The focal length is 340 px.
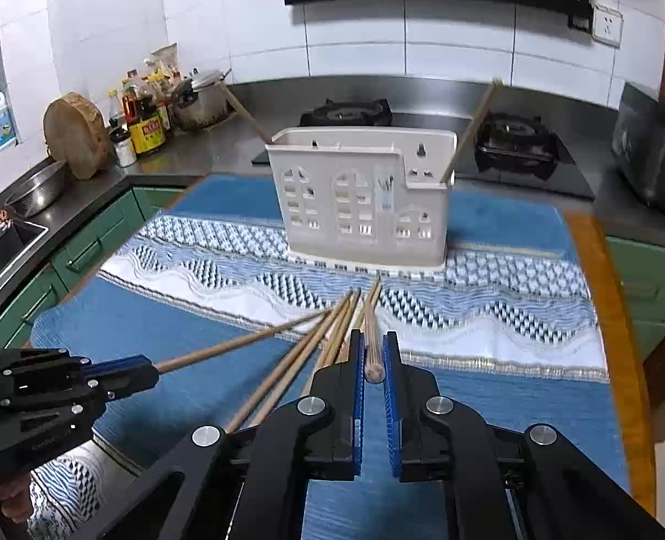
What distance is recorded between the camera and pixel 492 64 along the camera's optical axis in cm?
77.9

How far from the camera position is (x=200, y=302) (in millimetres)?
376

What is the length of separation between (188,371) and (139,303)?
0.479ft

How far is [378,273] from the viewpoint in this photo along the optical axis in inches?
14.89

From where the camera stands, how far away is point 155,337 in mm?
339

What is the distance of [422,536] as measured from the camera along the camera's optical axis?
0.565ft

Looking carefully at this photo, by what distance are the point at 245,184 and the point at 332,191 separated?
0.33m

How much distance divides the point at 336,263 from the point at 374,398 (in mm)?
179

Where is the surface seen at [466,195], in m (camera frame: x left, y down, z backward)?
(-0.214, -0.119, -0.502)

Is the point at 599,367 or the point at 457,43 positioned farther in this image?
the point at 457,43

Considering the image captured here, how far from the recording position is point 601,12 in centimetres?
50.0

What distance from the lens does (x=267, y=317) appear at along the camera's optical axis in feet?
1.14

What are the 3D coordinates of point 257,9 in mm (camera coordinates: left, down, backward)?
(290, -891, -891)

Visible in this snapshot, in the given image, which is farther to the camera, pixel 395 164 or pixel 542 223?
pixel 542 223

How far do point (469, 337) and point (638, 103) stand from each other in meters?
0.67

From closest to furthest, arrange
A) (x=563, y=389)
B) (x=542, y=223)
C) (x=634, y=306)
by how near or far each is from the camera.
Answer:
(x=563, y=389) → (x=542, y=223) → (x=634, y=306)

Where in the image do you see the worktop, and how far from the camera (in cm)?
(611, 322), 27.9 cm

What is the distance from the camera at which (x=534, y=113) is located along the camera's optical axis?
0.80 meters
